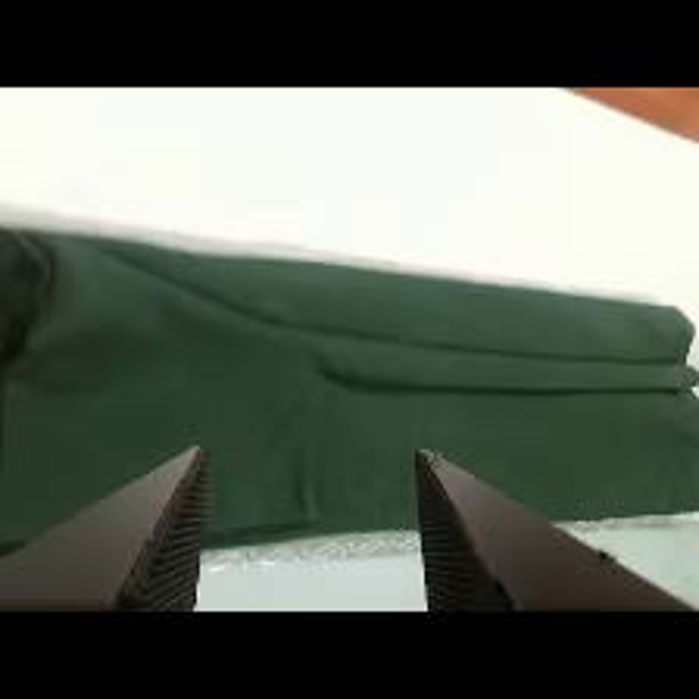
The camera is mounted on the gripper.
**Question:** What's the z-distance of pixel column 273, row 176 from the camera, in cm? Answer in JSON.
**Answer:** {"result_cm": 48.0}

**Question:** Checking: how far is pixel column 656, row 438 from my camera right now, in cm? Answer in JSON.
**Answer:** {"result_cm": 66.3}

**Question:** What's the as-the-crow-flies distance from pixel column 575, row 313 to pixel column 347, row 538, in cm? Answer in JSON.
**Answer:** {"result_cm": 29.5}

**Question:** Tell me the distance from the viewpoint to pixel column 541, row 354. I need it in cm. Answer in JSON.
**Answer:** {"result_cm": 59.6}

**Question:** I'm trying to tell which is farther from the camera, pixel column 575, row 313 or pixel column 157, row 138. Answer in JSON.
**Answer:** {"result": "pixel column 575, row 313"}

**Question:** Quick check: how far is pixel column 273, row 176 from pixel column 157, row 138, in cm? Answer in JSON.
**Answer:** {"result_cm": 7.8}

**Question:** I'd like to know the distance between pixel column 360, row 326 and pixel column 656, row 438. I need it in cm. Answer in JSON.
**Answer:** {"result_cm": 33.0}

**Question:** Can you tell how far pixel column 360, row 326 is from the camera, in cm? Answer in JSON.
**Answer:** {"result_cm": 49.7}

